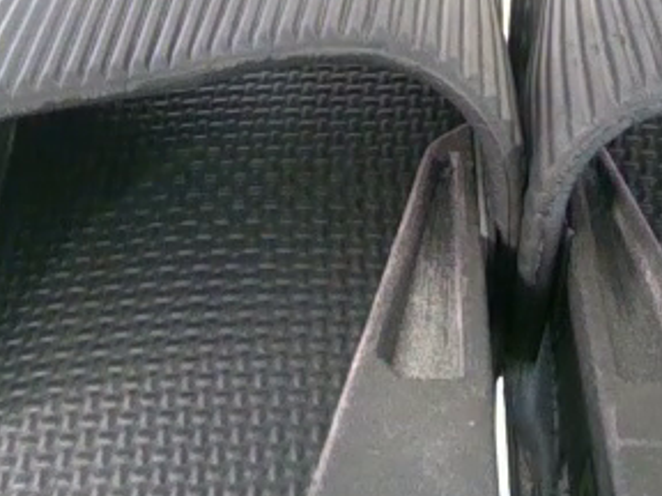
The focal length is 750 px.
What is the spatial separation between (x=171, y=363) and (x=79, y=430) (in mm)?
16

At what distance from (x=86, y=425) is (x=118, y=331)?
0.046ft

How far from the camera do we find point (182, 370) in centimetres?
11.9

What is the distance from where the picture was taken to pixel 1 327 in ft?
0.415

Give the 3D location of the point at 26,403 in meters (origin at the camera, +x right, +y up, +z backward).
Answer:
(-0.044, -0.023, -0.123)

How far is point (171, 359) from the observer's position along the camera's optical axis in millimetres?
120

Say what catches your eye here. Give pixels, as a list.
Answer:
- black slippers (281, 76)

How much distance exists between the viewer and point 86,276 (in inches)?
5.00

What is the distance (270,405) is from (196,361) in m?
0.014

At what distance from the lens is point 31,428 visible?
4.79 inches

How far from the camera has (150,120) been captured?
0.132m

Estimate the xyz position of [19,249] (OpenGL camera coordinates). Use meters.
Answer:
(-0.048, 0.000, -0.129)

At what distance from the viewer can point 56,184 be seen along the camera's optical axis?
132mm

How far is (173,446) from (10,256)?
0.041 metres

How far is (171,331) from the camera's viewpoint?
0.122 metres
